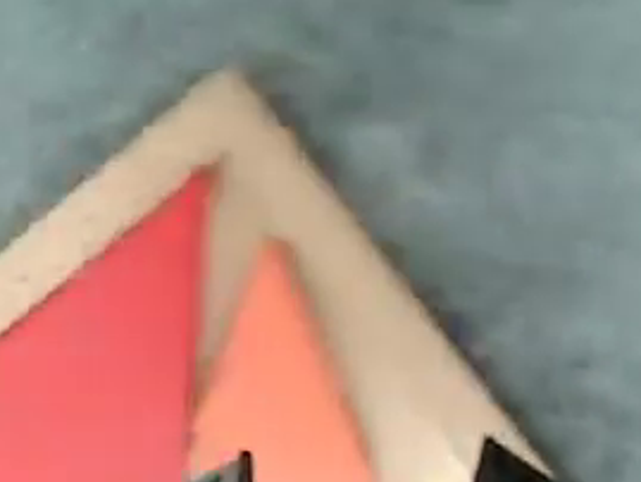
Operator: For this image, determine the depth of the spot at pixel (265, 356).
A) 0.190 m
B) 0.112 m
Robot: A
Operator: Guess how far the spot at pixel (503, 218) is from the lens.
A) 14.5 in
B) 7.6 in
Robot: B
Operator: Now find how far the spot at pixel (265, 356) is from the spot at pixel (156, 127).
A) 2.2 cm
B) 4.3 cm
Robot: B
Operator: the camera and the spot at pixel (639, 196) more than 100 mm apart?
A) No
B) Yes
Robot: B
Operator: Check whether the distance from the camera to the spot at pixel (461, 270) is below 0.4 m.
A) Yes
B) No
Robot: A
